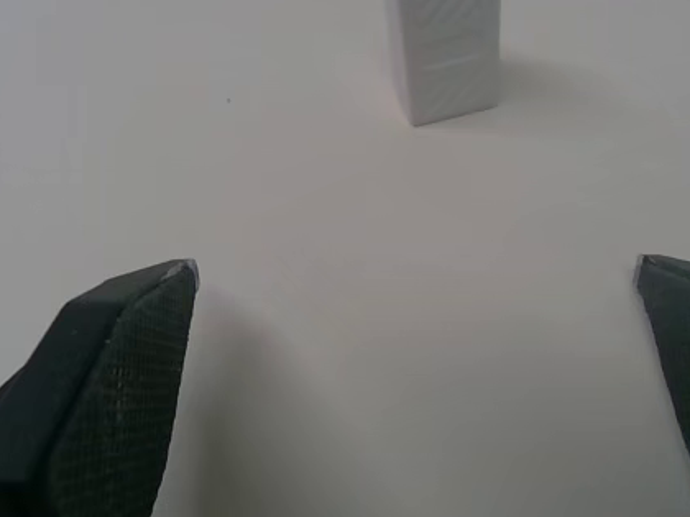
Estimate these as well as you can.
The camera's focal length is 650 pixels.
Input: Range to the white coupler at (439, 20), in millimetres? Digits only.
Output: 126
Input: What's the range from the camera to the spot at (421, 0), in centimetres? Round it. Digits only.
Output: 12
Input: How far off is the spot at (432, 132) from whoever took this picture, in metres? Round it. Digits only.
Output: 0.15
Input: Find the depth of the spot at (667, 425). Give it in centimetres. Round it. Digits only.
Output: 10
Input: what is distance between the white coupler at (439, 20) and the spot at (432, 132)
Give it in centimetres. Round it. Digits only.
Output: 3
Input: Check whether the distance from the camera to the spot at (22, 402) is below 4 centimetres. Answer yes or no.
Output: no
